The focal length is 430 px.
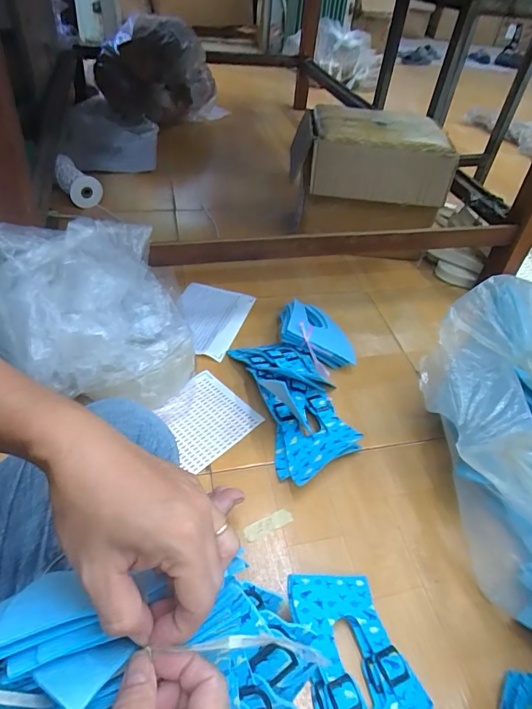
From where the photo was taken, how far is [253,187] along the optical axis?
1.262 m

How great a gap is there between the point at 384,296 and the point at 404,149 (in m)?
0.307

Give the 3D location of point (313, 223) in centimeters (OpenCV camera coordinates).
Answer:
(11.4, -31.2, 101.8)

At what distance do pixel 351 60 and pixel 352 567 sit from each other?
2275 mm

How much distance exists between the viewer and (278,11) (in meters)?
2.243

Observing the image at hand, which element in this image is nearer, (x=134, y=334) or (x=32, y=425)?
(x=32, y=425)

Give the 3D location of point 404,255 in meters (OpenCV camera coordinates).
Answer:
(0.349, -0.249, 1.083)

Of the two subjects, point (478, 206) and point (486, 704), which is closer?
point (486, 704)

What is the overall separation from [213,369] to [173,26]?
1431 millimetres

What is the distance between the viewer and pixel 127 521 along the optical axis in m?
0.218

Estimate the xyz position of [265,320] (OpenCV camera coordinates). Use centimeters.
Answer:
(-0.1, -7.0, 87.9)

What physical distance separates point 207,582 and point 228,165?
1389 mm

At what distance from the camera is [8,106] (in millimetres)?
512

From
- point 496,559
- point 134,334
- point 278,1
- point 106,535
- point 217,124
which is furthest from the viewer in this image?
point 278,1

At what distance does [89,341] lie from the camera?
0.586m

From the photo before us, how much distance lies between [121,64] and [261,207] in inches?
36.20

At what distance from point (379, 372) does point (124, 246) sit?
0.488 m

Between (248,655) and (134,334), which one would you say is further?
(134,334)

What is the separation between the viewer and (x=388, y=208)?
97.7 cm

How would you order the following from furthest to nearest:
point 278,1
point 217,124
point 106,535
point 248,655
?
point 278,1, point 217,124, point 248,655, point 106,535

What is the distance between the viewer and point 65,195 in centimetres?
112.8

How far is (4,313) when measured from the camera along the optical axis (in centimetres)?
58.1

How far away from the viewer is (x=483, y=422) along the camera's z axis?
52.4cm
